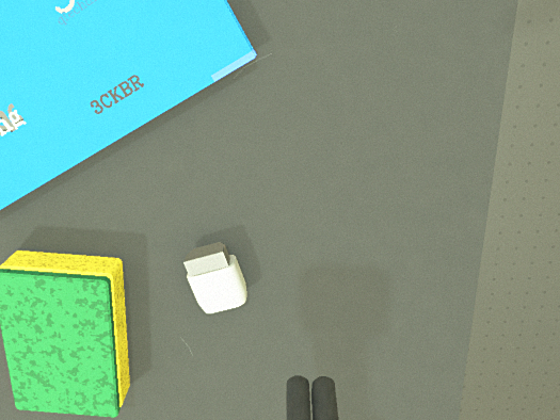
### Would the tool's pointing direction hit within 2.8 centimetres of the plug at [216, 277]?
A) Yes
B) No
B) No

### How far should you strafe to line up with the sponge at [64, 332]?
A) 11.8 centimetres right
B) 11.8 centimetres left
B) 11.8 centimetres left

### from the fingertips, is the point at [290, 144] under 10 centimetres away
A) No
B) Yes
A) No

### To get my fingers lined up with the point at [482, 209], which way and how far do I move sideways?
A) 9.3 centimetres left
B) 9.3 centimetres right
B) 9.3 centimetres right

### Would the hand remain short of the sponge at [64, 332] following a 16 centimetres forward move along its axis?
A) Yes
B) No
B) No

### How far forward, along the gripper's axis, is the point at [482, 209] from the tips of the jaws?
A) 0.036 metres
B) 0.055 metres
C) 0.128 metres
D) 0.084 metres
C) 0.128 metres

